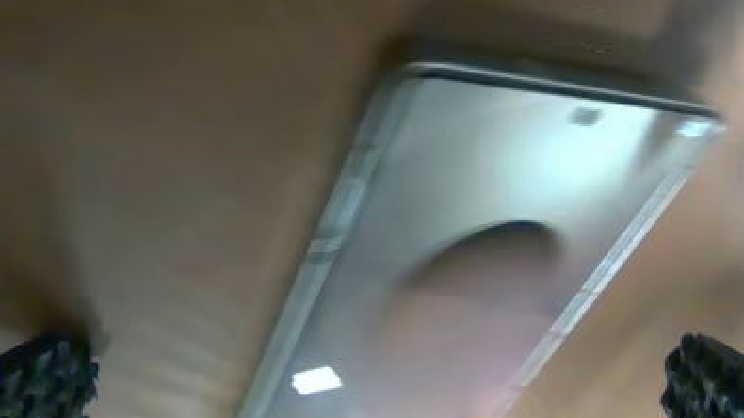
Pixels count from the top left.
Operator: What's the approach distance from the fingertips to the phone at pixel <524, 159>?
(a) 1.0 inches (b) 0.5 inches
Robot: (a)
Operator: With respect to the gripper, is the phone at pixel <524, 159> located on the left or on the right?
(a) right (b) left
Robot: (a)
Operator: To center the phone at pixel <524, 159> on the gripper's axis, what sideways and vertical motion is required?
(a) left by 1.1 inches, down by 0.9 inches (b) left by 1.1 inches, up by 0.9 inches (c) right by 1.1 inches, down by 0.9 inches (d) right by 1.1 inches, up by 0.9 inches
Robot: (d)
